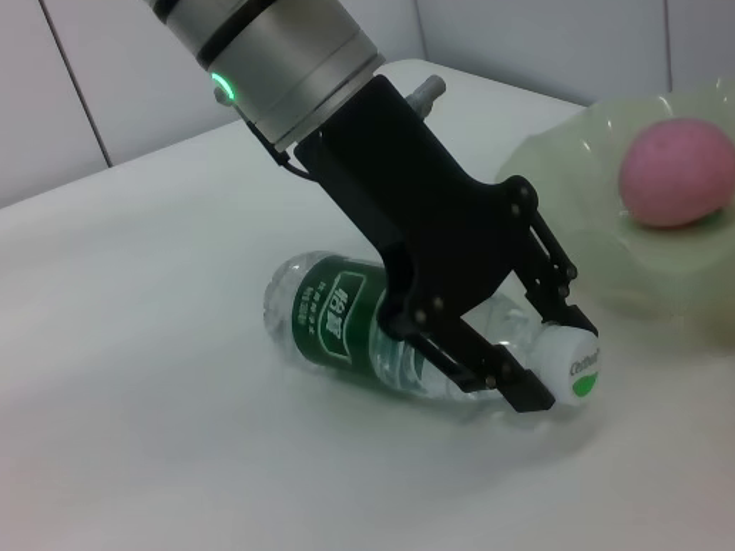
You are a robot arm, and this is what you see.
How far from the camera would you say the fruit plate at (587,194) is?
0.540 m

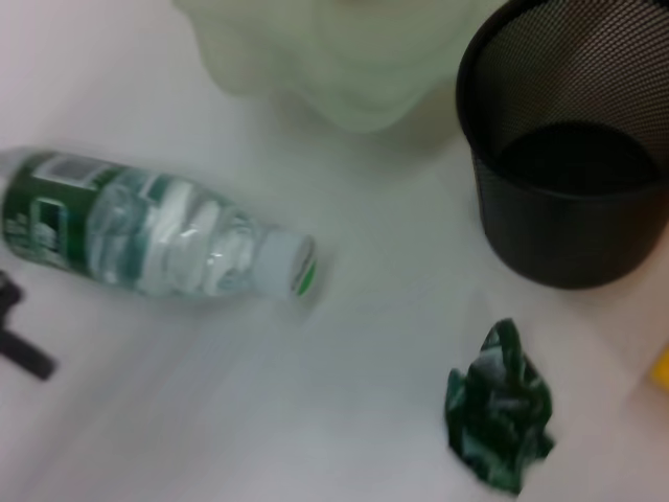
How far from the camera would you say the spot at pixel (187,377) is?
0.312 m

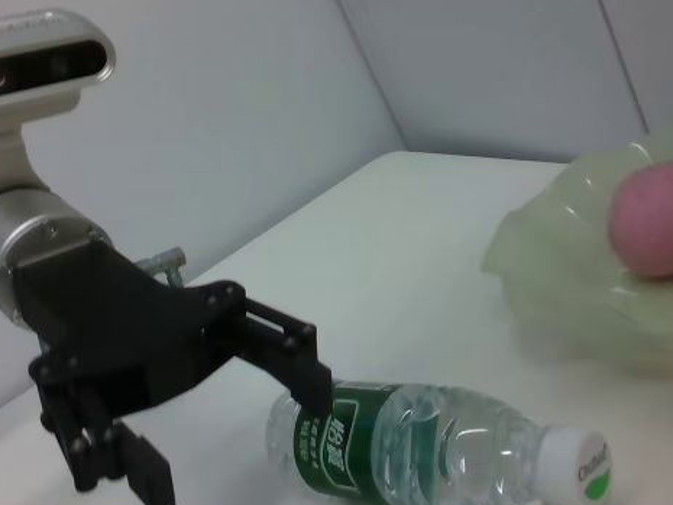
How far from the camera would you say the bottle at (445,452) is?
0.385 m

